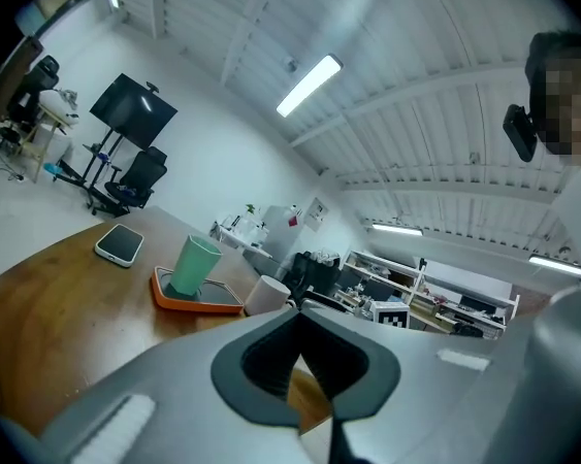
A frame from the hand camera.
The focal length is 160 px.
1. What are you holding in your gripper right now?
Nothing that I can see.
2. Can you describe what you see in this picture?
A tilted wide-angle view shows a wooden table with a phone, cups and an orange-edged tray, in a bright white room with shelves, an office chair and a large screen on a stand.
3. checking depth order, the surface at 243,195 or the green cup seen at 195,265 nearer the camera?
The green cup seen at 195,265
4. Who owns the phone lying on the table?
I can't tell from the photo.
